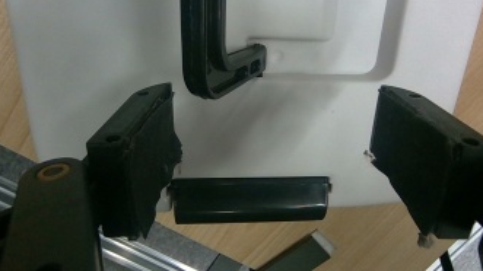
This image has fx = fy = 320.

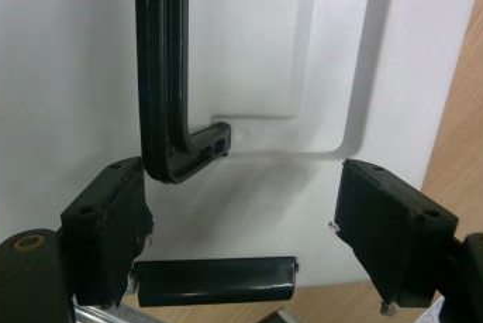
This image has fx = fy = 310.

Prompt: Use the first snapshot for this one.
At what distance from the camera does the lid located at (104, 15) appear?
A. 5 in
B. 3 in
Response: A

